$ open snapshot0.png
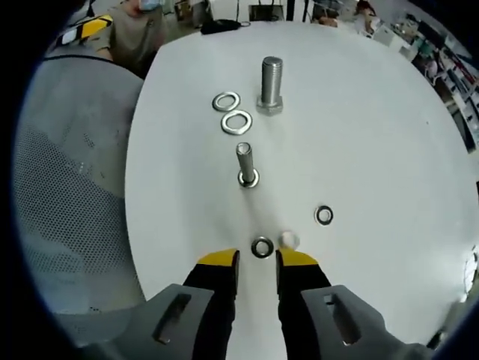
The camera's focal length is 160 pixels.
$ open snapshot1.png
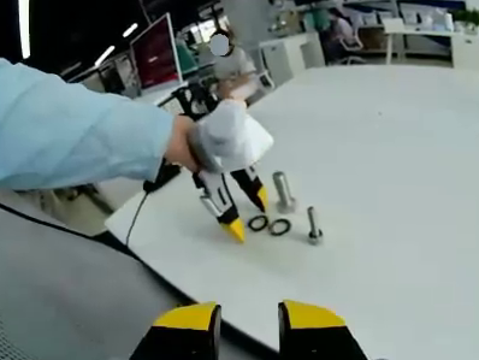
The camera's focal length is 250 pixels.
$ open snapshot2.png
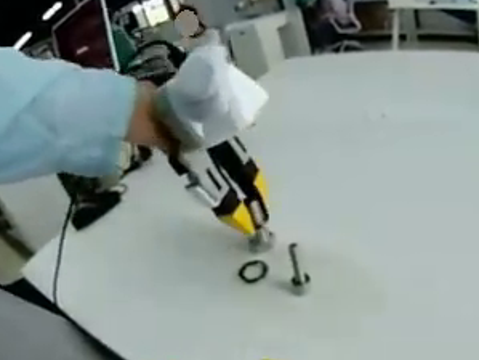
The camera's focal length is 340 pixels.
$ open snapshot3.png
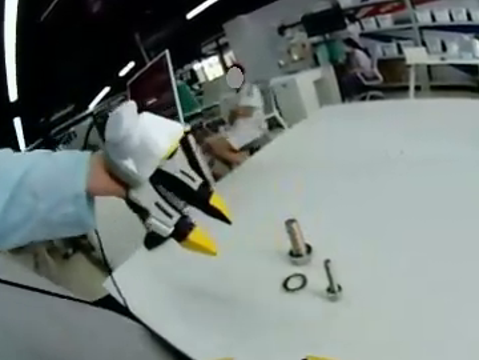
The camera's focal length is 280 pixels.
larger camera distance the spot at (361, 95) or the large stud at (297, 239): The spot at (361, 95).
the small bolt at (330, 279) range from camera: 29.5 centimetres.
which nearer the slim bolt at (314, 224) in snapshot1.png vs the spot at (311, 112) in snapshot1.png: The slim bolt at (314, 224) in snapshot1.png.
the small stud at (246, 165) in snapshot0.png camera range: 10.8 centimetres.
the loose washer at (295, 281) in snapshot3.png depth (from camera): 35.8 centimetres.
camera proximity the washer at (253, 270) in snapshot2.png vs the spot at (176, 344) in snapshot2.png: The spot at (176, 344) in snapshot2.png.
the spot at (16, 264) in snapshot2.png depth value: 210.3 centimetres.
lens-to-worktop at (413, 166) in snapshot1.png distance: 37.5 centimetres.
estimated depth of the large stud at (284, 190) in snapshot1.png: 38.2 centimetres.
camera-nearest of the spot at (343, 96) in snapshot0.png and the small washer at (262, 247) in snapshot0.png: The small washer at (262, 247) in snapshot0.png.
